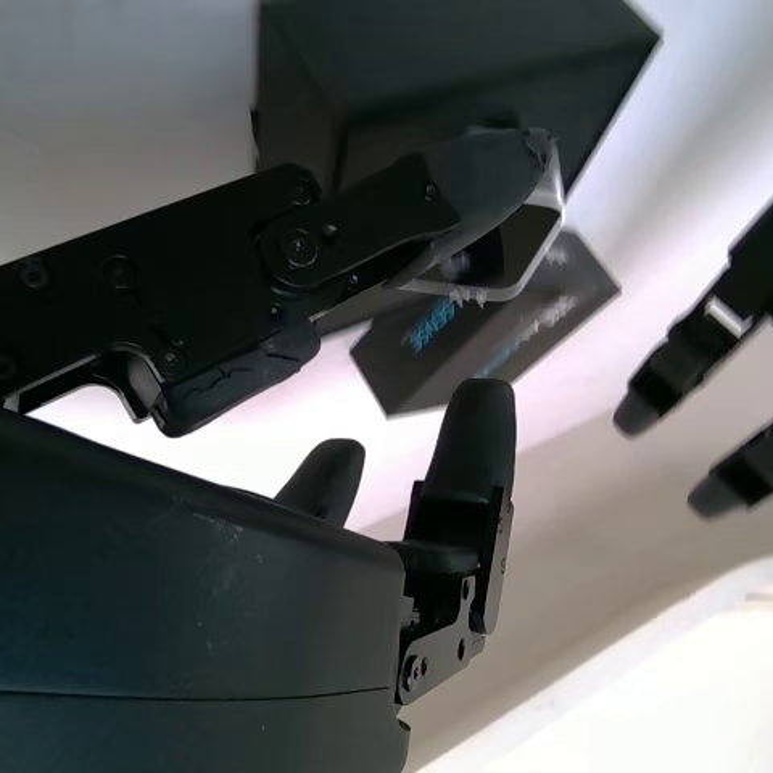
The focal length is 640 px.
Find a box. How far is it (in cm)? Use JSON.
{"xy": [432, 345], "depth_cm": 26.6}
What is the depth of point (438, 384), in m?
0.28
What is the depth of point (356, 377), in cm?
33.3
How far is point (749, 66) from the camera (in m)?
0.25
